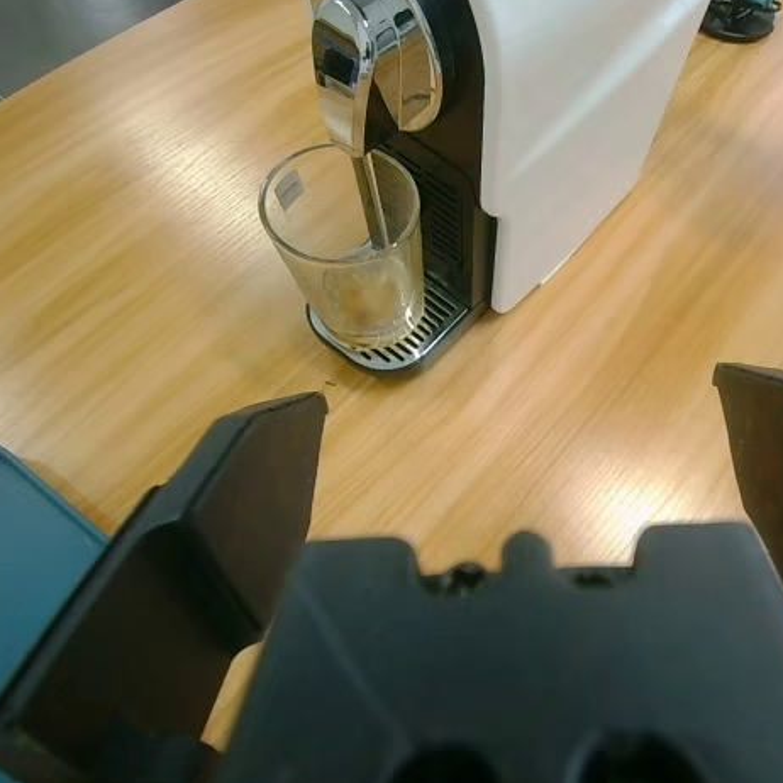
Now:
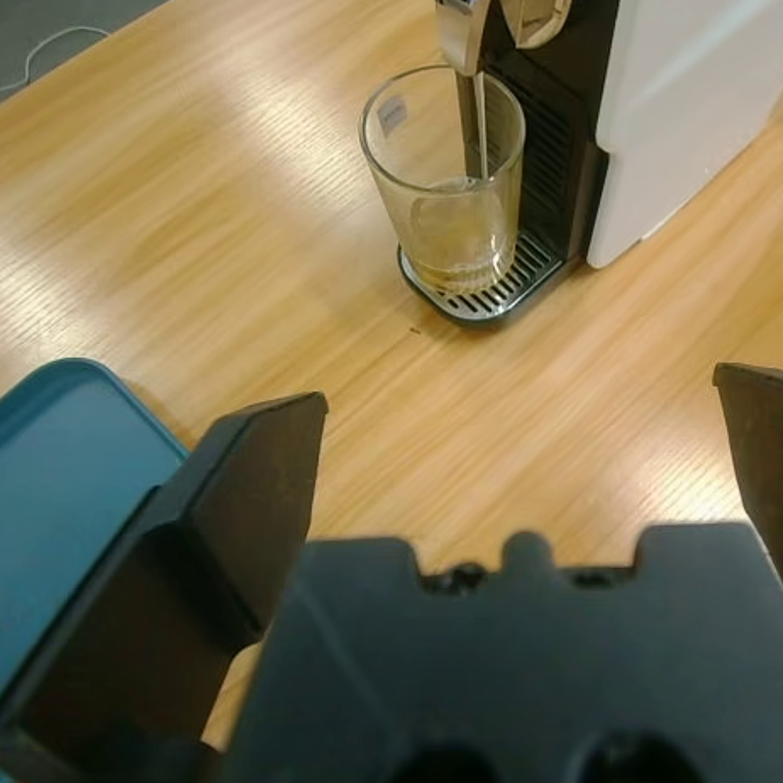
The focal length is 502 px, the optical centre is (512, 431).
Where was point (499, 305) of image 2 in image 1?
[411, 354]
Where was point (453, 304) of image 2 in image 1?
[366, 356]
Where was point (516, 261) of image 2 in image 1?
[425, 313]
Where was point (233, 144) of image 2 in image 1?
[129, 211]
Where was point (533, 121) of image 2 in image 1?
[424, 189]
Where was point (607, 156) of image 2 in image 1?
[495, 219]
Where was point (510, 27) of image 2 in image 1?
[392, 114]
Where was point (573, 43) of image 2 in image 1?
[450, 126]
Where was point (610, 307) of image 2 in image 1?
[518, 347]
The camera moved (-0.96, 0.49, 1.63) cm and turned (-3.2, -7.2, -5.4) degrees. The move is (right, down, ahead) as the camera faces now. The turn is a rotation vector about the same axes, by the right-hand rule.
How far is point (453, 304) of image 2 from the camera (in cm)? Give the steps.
Match in image 1: (366, 356)
Lens distortion: small
With the camera's turn undone = (366, 356) rotated by (3.2, 7.2, 5.4) degrees = (440, 319)
Shift in y = 319 − 304 = 15 px
Pixels from centre = 319 − 431 = -112 px
Depth = (focal length × move down − pixels from centre × move ahead) / shift = (502 × 0.49 − (-112) × 1.63) / 15 = (245.98 − (-182.56)) / 15 = 428.54 / 15 = 28.6 cm
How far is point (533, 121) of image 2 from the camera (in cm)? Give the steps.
Match in image 1: (424, 189)
Lens distortion: small
With the camera's turn undone = (424, 189) rotated by (3.2, 7.2, 5.4) degrees = (511, 152)
Shift in y = 152 − 121 = 31 px
Pixels from centre = 152 − 431 = -279 px
Depth = (focal length × move down − pixels from centre × move ahead) / shift = (502 × 0.49 − (-279) × 1.63) / 31 = (245.98 − (-454.77)) / 31 = 700.75 / 31 = 22.6 cm
